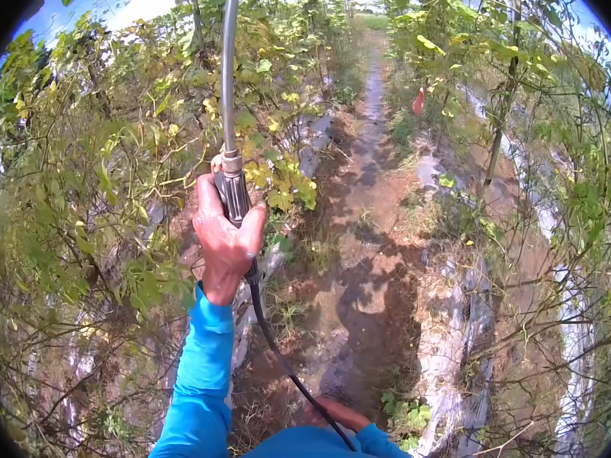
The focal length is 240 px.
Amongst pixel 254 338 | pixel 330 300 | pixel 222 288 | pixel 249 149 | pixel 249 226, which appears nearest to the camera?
pixel 249 226

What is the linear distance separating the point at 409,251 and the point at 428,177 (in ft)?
2.495

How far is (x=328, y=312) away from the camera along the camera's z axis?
4.513 feet

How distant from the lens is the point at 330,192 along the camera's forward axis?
1953 mm

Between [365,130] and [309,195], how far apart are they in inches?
71.41

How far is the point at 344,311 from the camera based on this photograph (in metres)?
1.358

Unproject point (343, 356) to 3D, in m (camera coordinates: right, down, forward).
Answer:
(0.211, 0.724, 1.176)

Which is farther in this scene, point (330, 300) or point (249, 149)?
point (330, 300)

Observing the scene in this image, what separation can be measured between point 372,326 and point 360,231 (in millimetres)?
706

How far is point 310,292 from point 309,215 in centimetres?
54.5

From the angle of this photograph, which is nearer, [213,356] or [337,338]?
[213,356]

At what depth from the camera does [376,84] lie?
403.9 centimetres

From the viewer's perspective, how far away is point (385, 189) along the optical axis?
6.368ft

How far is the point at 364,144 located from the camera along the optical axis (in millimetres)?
2513

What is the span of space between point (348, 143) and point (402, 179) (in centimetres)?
88.5

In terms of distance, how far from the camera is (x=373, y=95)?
3.425 m

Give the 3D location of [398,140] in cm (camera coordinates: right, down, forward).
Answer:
(97.6, -94.3, 222.3)

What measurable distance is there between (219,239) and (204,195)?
5.3cm

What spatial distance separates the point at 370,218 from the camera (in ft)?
5.689

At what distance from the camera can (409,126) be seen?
2178 mm

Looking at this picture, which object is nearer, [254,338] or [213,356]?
[213,356]

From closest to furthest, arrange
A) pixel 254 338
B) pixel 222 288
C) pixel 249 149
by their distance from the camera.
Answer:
pixel 222 288
pixel 249 149
pixel 254 338

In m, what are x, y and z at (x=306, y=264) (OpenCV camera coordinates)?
(0.009, 0.232, 1.508)
